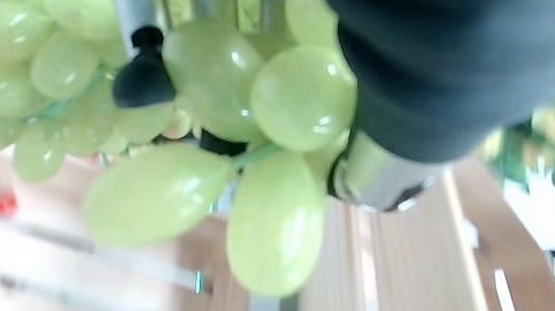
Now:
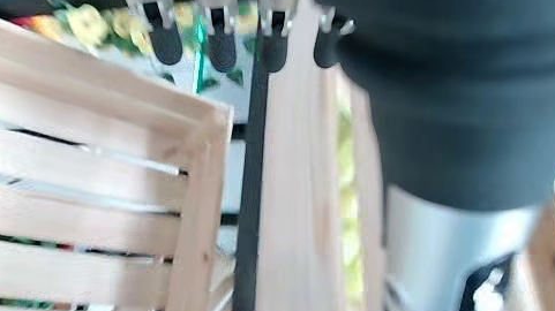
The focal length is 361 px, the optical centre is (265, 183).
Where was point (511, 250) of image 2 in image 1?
on the gripper
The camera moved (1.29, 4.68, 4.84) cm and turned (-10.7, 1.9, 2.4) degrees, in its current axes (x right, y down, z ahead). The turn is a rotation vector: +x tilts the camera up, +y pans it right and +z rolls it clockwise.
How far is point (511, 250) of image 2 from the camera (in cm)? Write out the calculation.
Same point in image 1: it moves with the camera, so can't triangulate
Depth ≈ 7.4 cm
